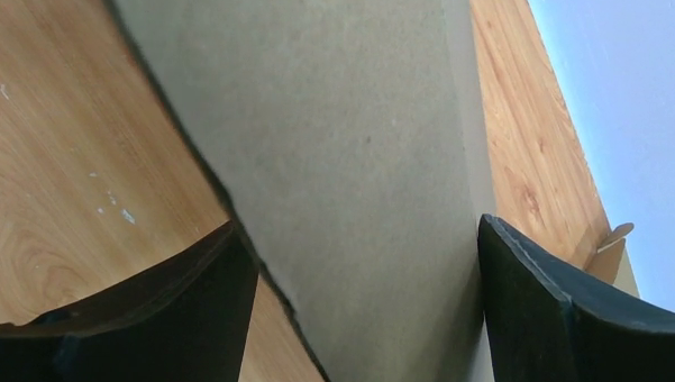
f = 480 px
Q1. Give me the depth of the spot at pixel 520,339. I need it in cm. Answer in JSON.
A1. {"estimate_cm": 9.9}

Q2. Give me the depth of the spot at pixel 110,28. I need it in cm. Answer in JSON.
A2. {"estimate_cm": 25.7}

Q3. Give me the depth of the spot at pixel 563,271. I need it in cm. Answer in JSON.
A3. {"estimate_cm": 9.7}

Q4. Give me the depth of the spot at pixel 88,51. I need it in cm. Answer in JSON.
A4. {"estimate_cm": 24.9}

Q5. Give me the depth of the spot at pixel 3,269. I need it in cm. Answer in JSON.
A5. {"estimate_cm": 22.2}

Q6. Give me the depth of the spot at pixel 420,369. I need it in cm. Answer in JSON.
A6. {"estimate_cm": 12.2}

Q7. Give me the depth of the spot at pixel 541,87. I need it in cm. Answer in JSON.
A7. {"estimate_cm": 54.2}

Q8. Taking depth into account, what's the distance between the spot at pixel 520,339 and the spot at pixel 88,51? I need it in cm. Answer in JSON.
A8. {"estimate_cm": 24.5}

